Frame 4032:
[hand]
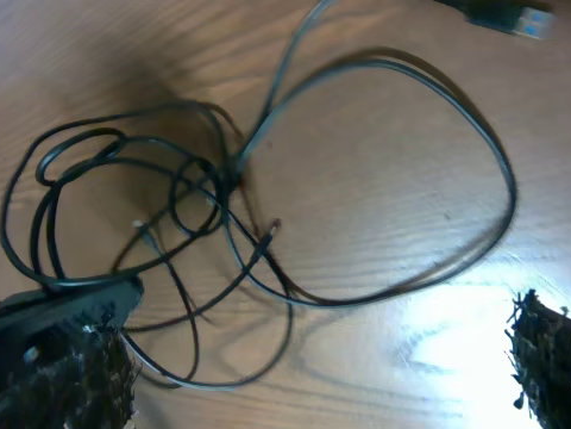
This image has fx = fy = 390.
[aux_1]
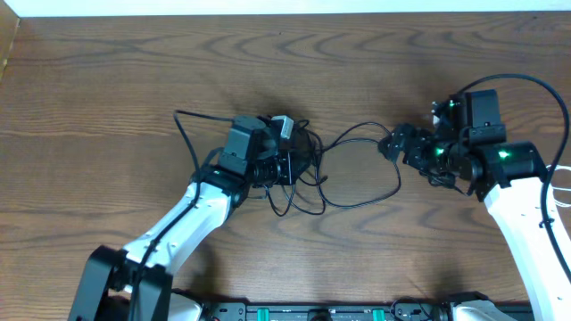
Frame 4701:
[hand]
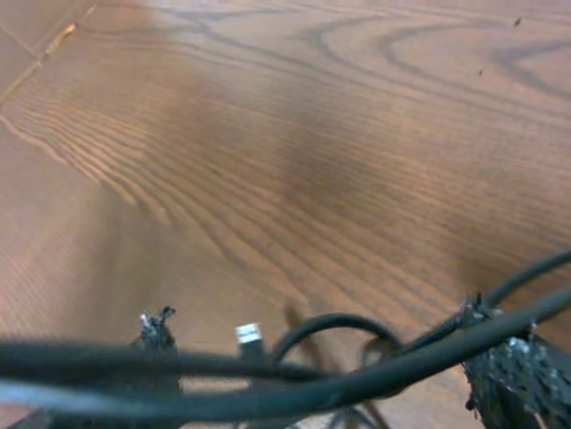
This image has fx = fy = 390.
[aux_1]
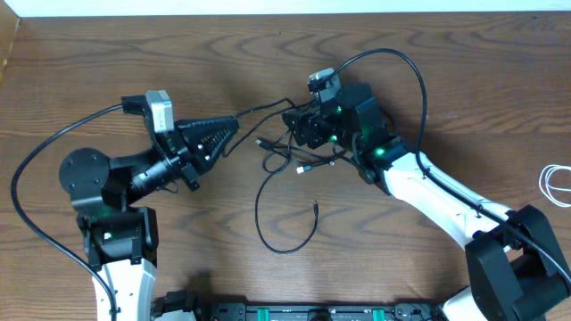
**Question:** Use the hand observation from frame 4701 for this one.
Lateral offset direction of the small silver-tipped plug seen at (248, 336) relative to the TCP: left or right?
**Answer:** left

